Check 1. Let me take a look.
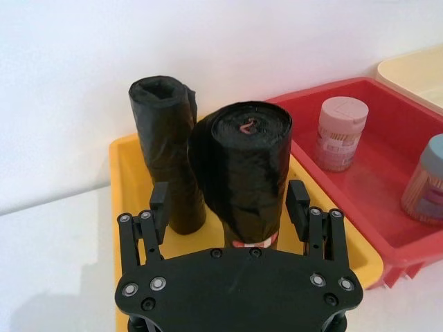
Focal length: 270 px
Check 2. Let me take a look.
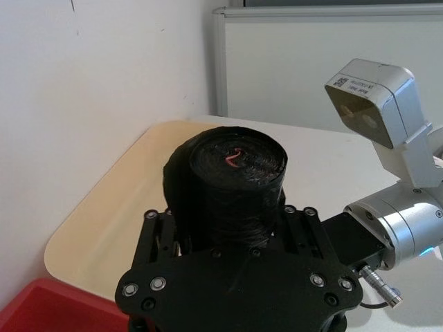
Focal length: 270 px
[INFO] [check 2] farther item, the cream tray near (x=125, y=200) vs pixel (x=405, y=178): the cream tray near (x=125, y=200)
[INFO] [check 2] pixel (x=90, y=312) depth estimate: 12 inches
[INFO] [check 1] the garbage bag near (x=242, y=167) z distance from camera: 6 inches
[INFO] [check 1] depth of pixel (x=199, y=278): 4 inches
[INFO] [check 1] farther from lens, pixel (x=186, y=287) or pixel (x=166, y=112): pixel (x=166, y=112)
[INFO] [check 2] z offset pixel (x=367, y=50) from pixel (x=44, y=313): 15 inches
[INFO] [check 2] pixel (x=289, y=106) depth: 34 inches
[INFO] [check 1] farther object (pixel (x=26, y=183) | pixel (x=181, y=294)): pixel (x=26, y=183)
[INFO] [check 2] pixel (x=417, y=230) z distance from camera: 8 inches
